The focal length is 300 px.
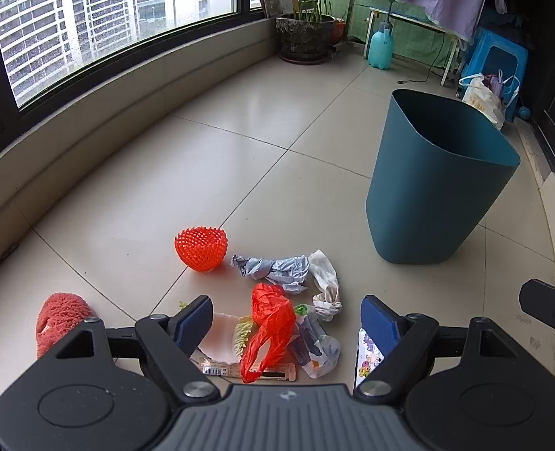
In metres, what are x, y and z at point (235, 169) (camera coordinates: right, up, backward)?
(-0.113, 0.148, -0.780)

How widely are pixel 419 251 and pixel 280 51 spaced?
1.352 metres

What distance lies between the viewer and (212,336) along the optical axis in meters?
0.471

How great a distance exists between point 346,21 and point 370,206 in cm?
148.6

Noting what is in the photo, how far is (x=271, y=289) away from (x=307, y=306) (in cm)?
6.6

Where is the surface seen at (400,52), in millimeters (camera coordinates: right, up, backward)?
(796, 1145, -1612)

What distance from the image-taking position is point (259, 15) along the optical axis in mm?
1292

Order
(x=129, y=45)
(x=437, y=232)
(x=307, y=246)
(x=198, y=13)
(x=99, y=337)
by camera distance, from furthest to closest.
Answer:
1. (x=198, y=13)
2. (x=129, y=45)
3. (x=307, y=246)
4. (x=437, y=232)
5. (x=99, y=337)

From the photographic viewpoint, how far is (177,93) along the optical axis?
0.998 meters

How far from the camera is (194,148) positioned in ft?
2.760

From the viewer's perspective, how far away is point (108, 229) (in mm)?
630

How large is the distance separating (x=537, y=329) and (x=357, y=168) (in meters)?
0.652

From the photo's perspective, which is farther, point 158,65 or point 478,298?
point 158,65

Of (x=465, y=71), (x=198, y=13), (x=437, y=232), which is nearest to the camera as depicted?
(x=437, y=232)

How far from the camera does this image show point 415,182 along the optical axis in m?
0.437

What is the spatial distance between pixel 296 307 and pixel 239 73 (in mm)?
1166

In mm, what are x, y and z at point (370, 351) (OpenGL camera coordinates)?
(143, -195, -419)

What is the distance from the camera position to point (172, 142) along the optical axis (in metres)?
0.864

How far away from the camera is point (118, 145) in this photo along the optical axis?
842mm

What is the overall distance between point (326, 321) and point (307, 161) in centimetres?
46.3

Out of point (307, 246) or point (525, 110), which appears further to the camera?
point (525, 110)

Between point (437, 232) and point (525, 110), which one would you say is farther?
point (525, 110)

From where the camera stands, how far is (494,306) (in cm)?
52.2
